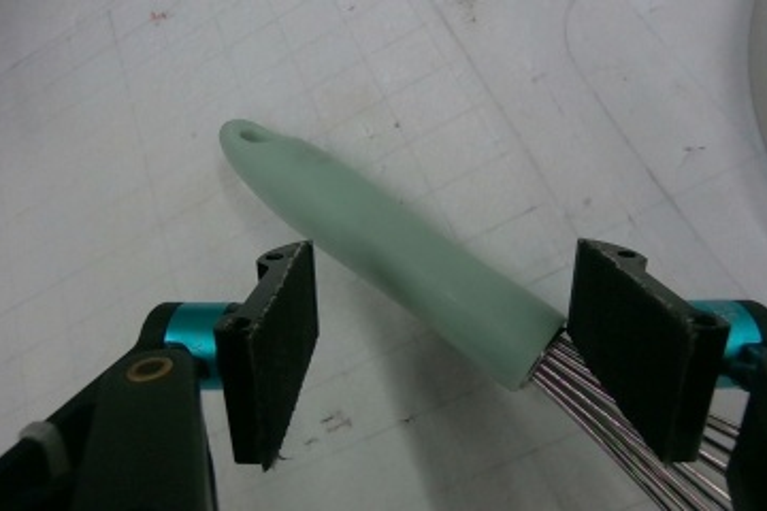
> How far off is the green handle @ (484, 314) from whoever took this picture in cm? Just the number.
10.4
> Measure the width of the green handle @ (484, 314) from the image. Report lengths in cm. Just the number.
2.1
